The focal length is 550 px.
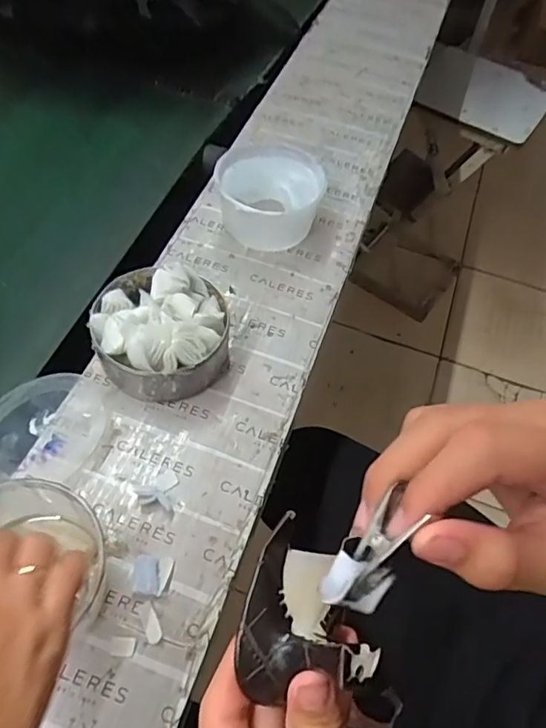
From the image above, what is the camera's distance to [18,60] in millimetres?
828

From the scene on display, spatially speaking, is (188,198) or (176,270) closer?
(176,270)

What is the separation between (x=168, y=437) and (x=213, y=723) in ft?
0.947

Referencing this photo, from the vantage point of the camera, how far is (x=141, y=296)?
1.697 ft

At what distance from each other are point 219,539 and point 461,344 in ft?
4.550

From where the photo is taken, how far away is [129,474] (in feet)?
1.518

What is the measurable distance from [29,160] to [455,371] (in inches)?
50.69

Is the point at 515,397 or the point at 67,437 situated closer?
the point at 67,437

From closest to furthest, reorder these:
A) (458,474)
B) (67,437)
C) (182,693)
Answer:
(458,474) < (182,693) < (67,437)

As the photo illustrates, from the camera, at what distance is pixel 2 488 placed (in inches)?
15.36

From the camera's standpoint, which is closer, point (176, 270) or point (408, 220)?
point (176, 270)

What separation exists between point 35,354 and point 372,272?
1371 mm

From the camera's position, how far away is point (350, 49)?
2.900 feet

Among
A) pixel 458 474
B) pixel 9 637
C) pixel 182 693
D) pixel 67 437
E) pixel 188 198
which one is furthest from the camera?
pixel 188 198

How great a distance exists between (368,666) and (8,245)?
1.868 ft

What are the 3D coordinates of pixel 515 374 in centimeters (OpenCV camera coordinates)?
(71.8, 3.2, 164.5)

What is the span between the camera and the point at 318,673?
20.7cm

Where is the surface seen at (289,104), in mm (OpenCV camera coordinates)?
(24, -368, 787)

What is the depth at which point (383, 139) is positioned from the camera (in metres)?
0.753

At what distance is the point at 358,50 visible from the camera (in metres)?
0.887

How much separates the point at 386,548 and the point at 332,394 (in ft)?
4.568

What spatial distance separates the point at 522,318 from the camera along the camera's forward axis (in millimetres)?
1750

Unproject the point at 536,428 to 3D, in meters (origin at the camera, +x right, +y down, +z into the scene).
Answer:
(0.095, 0.023, 0.200)
